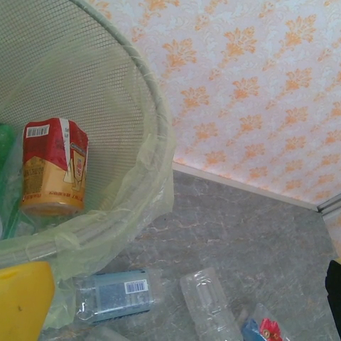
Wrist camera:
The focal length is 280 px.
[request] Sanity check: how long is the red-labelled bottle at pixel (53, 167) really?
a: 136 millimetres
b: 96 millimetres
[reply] b
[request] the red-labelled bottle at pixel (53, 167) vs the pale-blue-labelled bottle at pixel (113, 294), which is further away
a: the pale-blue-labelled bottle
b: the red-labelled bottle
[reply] a
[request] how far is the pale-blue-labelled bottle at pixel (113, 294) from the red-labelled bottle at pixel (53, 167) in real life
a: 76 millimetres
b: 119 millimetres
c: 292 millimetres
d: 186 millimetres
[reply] d
